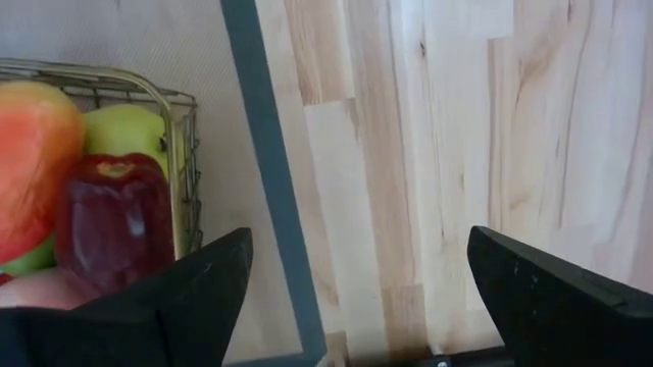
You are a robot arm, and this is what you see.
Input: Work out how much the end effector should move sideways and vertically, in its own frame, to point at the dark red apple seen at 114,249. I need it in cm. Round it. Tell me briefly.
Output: Shift 12 centimeters left and 4 centimeters down.
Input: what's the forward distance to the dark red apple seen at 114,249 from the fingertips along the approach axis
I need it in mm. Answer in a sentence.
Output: For the fingertips to be even with the dark red apple seen at 114,249, the arm must advance 54 millimeters.
